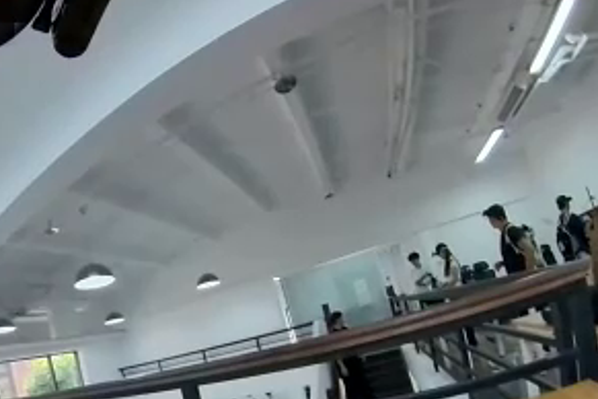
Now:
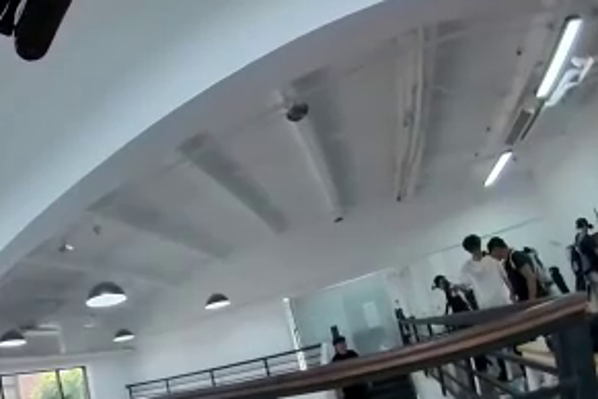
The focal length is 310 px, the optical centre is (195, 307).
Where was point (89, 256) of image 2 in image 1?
[76, 238]
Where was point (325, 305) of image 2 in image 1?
[316, 283]
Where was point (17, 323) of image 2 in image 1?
[6, 310]
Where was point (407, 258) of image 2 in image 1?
[399, 235]
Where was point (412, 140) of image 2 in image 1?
[402, 115]
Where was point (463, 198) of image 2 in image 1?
[454, 174]
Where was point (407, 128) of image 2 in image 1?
[398, 103]
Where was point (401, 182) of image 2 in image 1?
[392, 158]
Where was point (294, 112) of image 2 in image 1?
[282, 84]
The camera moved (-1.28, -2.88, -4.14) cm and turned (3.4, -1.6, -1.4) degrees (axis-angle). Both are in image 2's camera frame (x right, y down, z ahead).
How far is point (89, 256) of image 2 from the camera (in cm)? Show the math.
In image 1: (76, 238)
Lens distortion: small
Corrected for the turn = (76, 238) rotated by (-3.4, 1.6, 1.4) degrees = (89, 255)
Disparity in y = 255 − 256 = -1 px, too small to triangulate
Depth by eye ≈ 496.1 cm
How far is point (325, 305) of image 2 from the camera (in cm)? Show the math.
In image 1: (316, 283)
Lens distortion: too large to triangulate
Depth by eye ≈ 568.6 cm
